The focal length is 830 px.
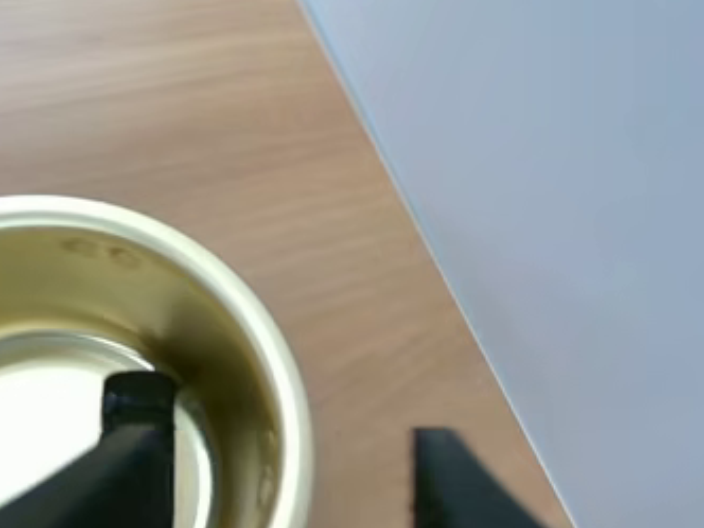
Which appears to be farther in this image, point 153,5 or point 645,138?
point 153,5

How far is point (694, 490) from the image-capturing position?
0.29m

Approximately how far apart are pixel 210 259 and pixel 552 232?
132mm

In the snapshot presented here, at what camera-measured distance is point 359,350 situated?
0.37 m

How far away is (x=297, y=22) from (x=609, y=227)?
0.764 feet

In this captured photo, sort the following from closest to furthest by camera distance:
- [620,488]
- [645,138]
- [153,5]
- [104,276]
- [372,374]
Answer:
[645,138] < [104,276] < [620,488] < [372,374] < [153,5]

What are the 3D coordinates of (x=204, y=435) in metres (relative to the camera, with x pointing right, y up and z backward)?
(-0.054, -0.064, -0.309)

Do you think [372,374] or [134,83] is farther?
[134,83]

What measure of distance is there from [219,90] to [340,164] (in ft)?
0.23

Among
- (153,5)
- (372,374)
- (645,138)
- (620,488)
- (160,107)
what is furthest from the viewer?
(153,5)

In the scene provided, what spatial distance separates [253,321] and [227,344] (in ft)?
0.04

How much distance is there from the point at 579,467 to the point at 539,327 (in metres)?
0.06

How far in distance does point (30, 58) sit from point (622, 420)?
1.013 feet

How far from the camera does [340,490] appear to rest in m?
0.34

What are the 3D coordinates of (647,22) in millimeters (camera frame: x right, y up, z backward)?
(93, 76, -253)

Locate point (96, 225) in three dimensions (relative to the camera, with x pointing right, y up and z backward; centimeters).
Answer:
(-8.7, 1.3, -28.4)

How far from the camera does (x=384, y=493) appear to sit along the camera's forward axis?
342 mm

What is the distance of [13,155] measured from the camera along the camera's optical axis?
1.188 ft

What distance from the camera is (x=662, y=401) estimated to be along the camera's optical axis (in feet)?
0.96

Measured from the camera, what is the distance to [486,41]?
32.5 cm

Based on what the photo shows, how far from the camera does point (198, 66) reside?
0.42 m

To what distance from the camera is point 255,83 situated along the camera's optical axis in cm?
42.2

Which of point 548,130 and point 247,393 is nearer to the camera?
point 247,393
